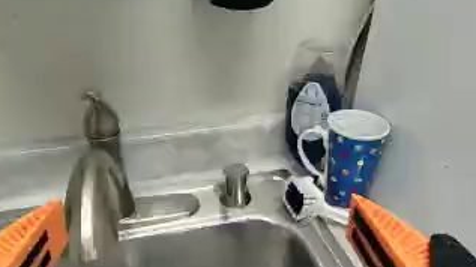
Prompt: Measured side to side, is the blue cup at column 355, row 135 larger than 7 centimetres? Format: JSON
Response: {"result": true}

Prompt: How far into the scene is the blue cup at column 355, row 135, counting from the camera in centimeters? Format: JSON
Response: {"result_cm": 51.1}

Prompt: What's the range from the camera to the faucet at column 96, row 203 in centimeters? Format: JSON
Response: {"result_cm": 32.4}

